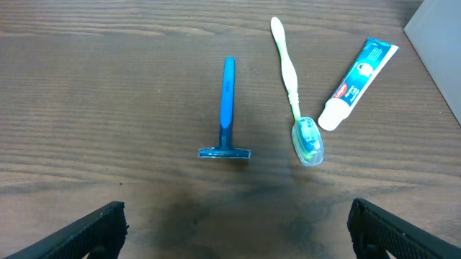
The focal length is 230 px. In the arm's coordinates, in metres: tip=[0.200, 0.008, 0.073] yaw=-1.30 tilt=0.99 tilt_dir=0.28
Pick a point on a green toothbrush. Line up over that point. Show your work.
Green toothbrush: at (307, 143)
Going straight down, the gripper lands at: (231, 237)
Gap right in the picture ≈ 0.060 m
Gap up in the picture ≈ 0.065 m
Picture right, in the arm's axes = (cos(yaw), sin(yaw)) = (cos(-1.30), sin(-1.30)) = (0.267, -0.964)
Picture up, in the arm's axes = (-sin(yaw), cos(yaw)) = (0.964, 0.267)
Move = gap right * picture right + gap up * picture up = 0.060 * (0.267, -0.964) + 0.065 * (0.964, 0.267) = (0.079, -0.040) m
Goal = tip + move = (0.200, 0.008) + (0.079, -0.040) = (0.279, -0.032) m
Distance to move = sqrt(0.079^2 + (-0.040)^2) = 0.089 m
Lined up to begin with (within 0.02 m)? 0.089 >= 0.02, so no
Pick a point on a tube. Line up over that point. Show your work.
Tube: at (378, 51)
Going straight down, the gripper lands at: (231, 237)
Gap right in the picture ≈ 0.151 m
Gap up in the picture ≈ 0.175 m
Picture right, in the arm's axes = (cos(yaw), sin(yaw)) = (cos(-1.30), sin(-1.30)) = (0.267, -0.964)
Picture up, in the arm's axes = (-sin(yaw), cos(yaw)) = (0.964, 0.267)
Move = gap right * picture right + gap up * picture up = 0.151 * (0.267, -0.964) + 0.175 * (0.964, 0.267) = (0.209, -0.099) m
Goal = tip + move = (0.200, 0.008) + (0.209, -0.099) = (0.409, -0.091) m
Distance to move = sqrt(0.209^2 + (-0.099)^2) = 0.231 m
Lined up to begin with (within 0.02 m)? 0.231 >= 0.02, so no
